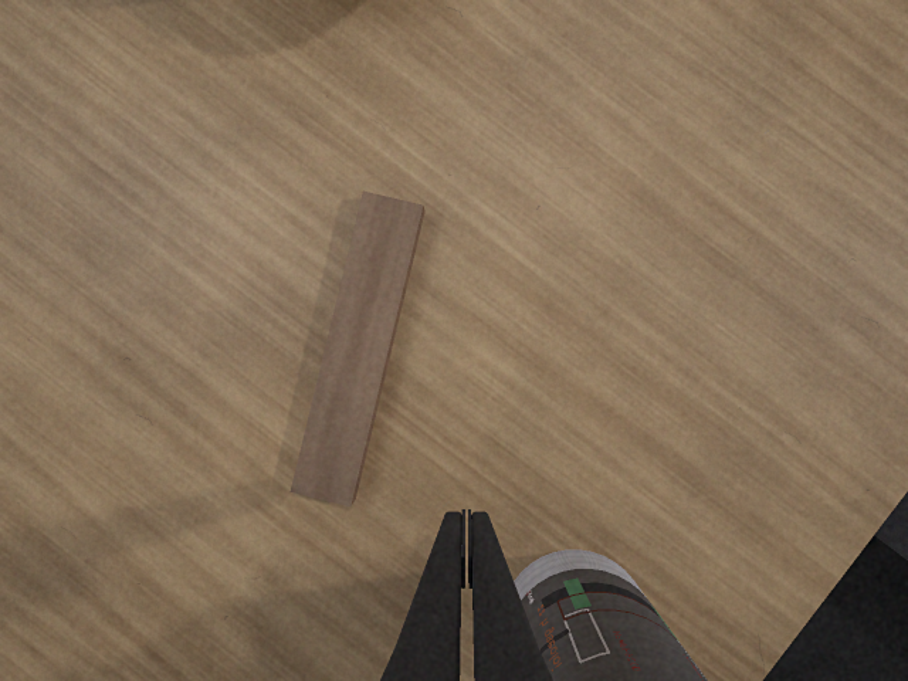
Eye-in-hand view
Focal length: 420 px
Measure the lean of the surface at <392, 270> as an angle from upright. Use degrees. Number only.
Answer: 90
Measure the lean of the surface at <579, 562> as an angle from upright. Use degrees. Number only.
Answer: 0
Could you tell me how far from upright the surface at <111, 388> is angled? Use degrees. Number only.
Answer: 90
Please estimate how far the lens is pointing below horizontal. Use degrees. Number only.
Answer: 89
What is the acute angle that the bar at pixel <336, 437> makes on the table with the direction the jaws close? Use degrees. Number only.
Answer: 76
